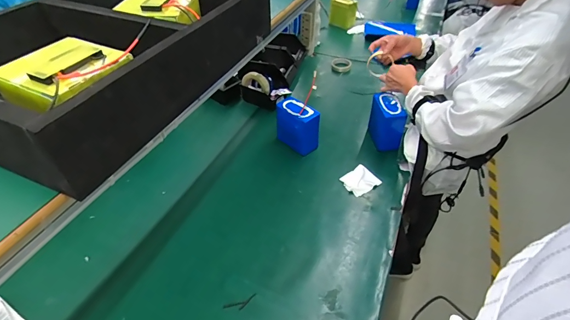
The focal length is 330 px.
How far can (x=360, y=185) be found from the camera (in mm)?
1042

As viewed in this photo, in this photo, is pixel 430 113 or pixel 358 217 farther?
pixel 358 217

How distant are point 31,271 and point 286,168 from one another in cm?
73.8

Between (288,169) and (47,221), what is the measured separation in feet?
2.523

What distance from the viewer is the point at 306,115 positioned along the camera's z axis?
1.085 m

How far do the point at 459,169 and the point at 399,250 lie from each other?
2.432 feet

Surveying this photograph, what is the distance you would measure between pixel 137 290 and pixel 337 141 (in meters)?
0.795

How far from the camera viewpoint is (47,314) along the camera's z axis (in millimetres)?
773

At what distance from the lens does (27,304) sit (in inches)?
29.97

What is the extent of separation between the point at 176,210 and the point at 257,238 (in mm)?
323

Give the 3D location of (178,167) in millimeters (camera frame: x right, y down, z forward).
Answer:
(-369, 26, 1123)

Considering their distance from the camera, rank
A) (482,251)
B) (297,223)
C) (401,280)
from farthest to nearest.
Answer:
(482,251)
(401,280)
(297,223)

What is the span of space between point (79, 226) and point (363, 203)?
0.802m

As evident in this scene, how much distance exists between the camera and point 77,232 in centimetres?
86.3

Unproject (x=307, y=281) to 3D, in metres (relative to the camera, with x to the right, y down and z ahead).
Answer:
(0.056, 0.300, 0.810)

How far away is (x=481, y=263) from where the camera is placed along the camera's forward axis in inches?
82.65

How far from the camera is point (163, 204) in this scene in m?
1.025

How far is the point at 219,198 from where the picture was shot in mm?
1036

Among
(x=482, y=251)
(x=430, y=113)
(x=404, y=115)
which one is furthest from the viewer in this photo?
(x=482, y=251)

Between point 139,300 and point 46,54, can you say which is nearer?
point 46,54

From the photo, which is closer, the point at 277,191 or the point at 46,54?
the point at 46,54

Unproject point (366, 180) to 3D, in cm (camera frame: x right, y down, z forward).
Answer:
(26.3, 6.7, 105.2)

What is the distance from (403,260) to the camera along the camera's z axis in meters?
1.668
